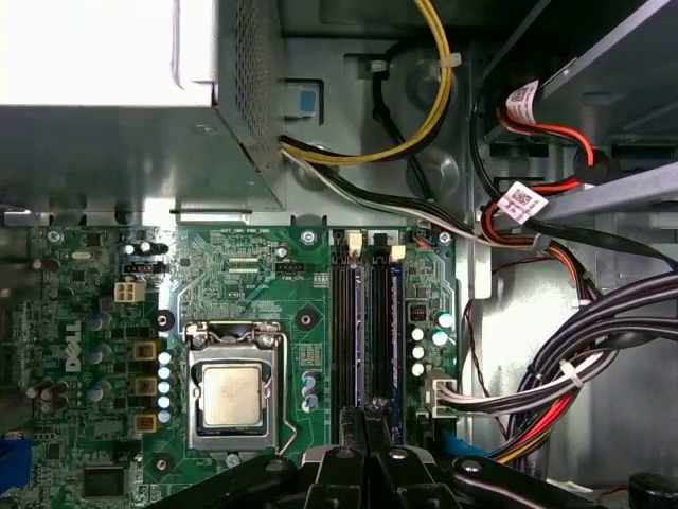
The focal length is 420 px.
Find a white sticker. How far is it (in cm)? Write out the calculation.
Pixel: (521, 202)
Opposite edges: (508, 191), (535, 213)
Span in pixels = sqrt((535 - 508)^2 + (213 - 191)^2) = 35 px
Real span ≈ 1.3 cm
Depth = focal length * real span / span in pixels = 420 * 1.3 / 35 = 15.6 cm
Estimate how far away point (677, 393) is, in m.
0.249
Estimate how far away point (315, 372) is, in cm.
22.2
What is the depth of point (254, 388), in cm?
21.6
